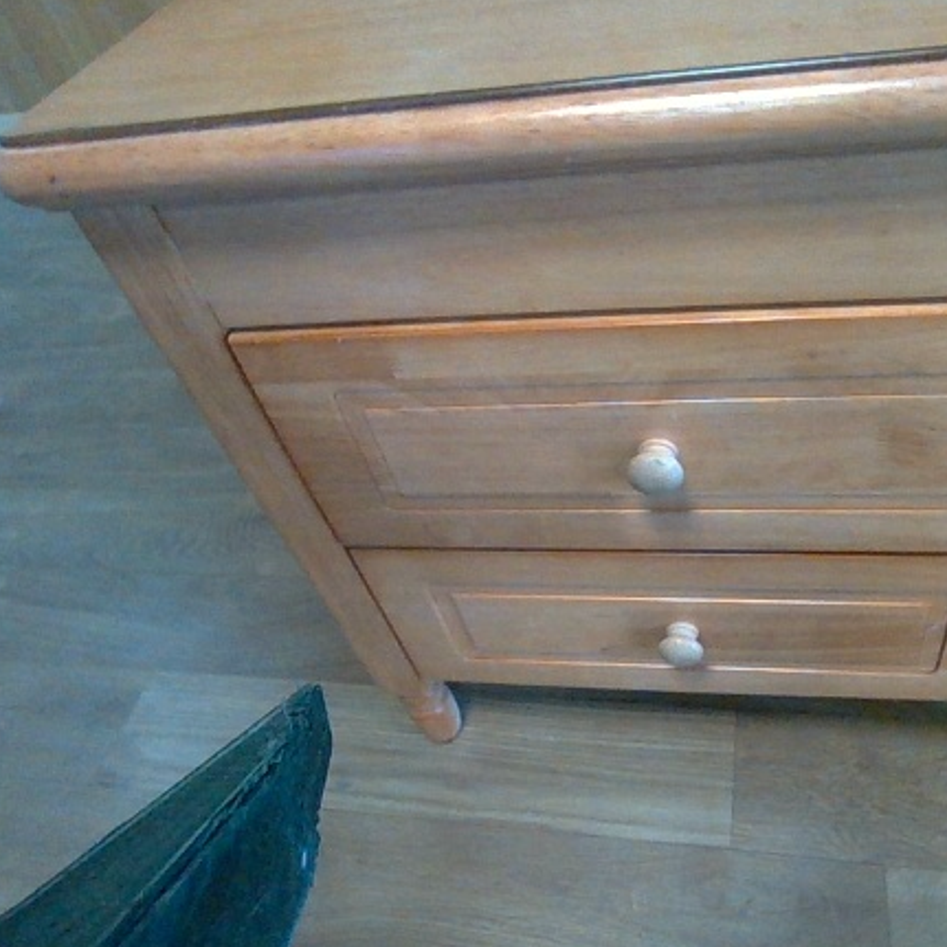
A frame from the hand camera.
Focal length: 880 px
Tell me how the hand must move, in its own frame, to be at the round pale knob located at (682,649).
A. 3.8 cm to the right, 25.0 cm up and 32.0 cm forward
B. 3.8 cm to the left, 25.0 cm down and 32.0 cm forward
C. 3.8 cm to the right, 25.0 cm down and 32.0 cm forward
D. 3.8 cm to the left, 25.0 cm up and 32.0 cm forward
C

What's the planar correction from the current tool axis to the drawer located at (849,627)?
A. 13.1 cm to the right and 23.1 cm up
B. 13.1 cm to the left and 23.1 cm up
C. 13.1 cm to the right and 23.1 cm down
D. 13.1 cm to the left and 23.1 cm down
C

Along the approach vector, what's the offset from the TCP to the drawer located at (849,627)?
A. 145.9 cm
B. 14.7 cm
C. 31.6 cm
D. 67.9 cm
C

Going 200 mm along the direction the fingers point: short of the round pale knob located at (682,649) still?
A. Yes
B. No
A

